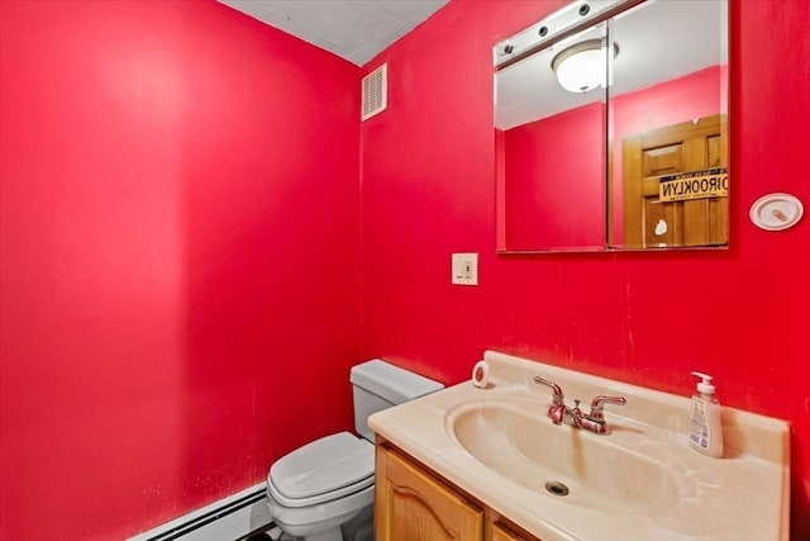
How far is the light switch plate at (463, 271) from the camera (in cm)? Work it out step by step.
Edge pixels: (464, 252), (464, 285)
Real size ~ 12.1 cm
Size in pixels = 285 - 252 = 33 px
Focal length ~ 350 px
Depth = focal length * real size / size in pixels = 350 * 12.1 / 33 = 128.3 cm
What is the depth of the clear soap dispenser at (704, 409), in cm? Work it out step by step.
Edge pixels: (705, 373), (705, 455)
Real size ~ 17.3 cm
Size in pixels = 455 - 373 = 82 px
Depth = focal length * real size / size in pixels = 350 * 17.3 / 82 = 73.8 cm
